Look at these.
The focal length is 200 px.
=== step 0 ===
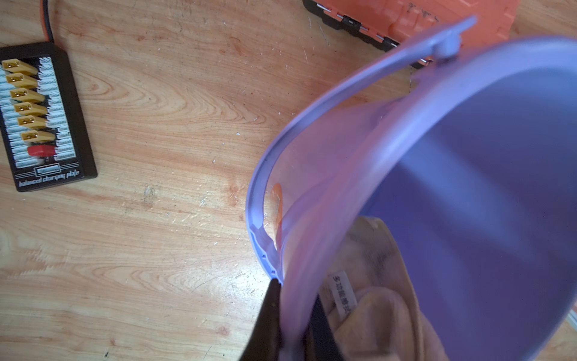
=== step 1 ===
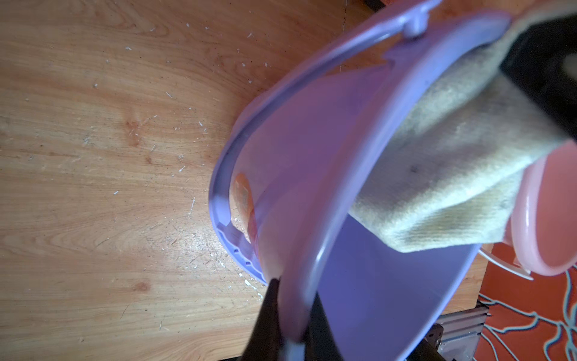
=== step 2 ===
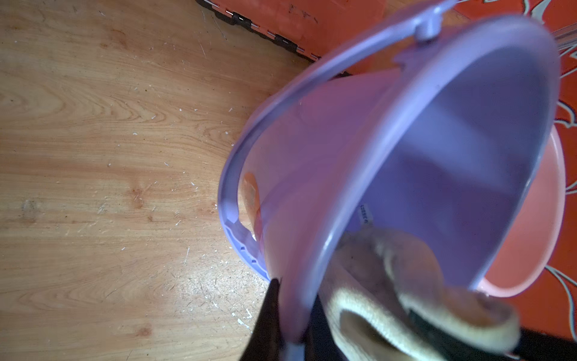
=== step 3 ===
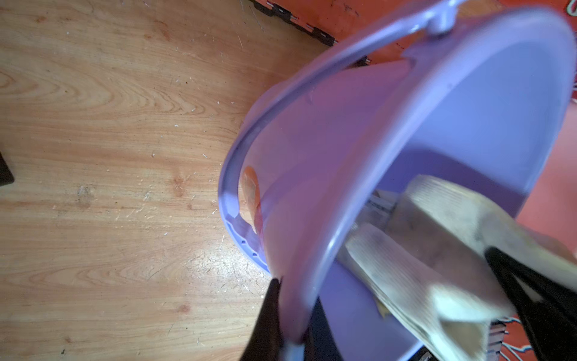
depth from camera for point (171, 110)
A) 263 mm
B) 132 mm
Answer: A
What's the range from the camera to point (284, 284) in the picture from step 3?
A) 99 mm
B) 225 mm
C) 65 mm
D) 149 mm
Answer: C
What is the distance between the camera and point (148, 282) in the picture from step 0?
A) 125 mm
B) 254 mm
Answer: B
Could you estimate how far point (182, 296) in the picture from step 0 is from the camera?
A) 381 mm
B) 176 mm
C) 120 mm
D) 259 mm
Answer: D
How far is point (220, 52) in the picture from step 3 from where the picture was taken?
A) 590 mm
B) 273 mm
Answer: B
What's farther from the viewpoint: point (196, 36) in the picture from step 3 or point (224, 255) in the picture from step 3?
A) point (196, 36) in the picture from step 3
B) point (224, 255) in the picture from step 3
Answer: B
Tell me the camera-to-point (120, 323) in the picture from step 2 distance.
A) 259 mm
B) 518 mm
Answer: A
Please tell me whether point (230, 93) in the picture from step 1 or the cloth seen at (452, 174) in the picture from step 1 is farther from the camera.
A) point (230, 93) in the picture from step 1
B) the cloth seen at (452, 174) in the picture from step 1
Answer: A
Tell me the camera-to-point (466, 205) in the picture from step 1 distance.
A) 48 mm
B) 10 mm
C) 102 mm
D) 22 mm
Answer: C
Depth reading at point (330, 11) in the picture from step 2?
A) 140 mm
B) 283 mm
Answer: B
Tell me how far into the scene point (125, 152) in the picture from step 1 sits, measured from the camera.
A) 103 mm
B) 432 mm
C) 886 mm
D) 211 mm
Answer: D
